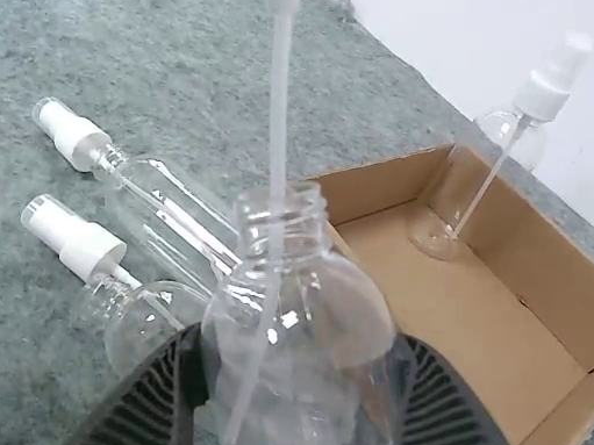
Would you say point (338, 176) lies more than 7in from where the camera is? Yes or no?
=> yes
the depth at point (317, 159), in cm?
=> 36.6cm
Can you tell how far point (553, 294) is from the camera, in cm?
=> 31.8cm
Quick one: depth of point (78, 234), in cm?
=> 23.3cm
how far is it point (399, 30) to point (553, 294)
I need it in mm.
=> 325mm
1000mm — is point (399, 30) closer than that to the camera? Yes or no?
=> yes
